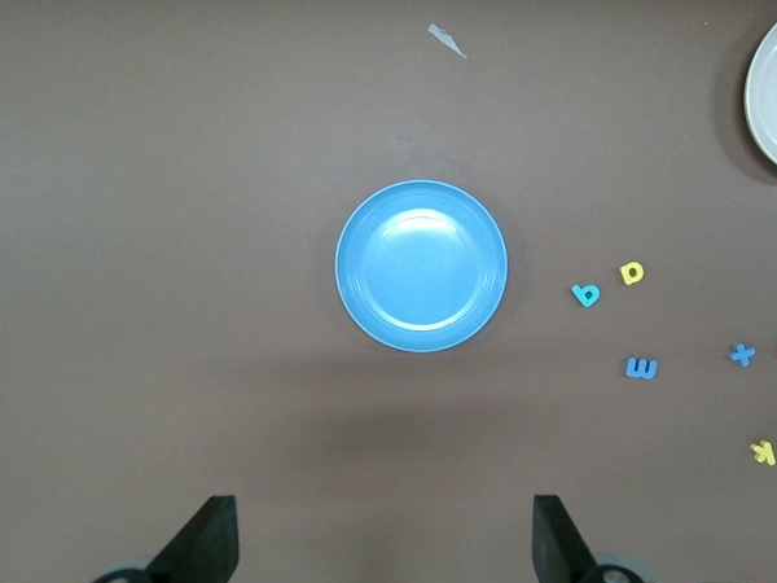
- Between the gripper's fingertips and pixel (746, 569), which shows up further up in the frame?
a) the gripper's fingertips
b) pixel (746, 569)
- a
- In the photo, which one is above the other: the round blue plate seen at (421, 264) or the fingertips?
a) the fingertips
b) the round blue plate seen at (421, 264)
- b
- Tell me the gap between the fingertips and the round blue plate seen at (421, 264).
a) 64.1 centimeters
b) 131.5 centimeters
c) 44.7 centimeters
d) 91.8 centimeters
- c
